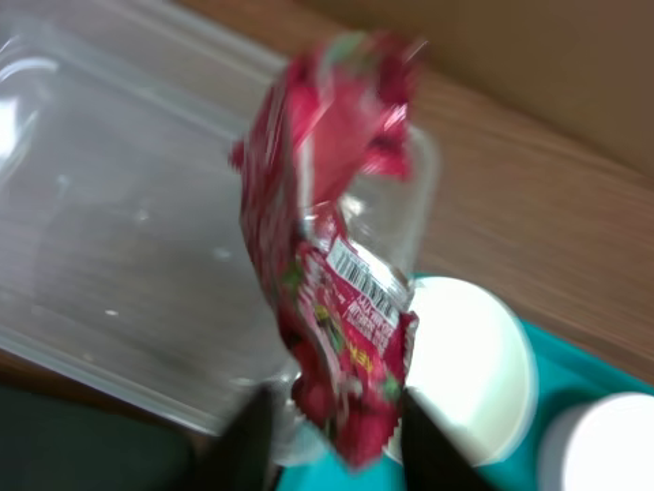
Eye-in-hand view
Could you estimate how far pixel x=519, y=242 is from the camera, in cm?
The depth is 35.8 cm.
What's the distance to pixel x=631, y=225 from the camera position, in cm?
The camera is 38.1 cm from pixel x=631, y=225.
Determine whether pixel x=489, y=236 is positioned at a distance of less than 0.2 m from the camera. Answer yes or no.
no
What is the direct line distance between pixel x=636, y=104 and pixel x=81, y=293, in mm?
It comes to 425 mm.
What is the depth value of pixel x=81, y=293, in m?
It's roughly 0.293 m from the lens.
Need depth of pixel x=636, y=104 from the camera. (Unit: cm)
Somewhere near 33.1 cm.
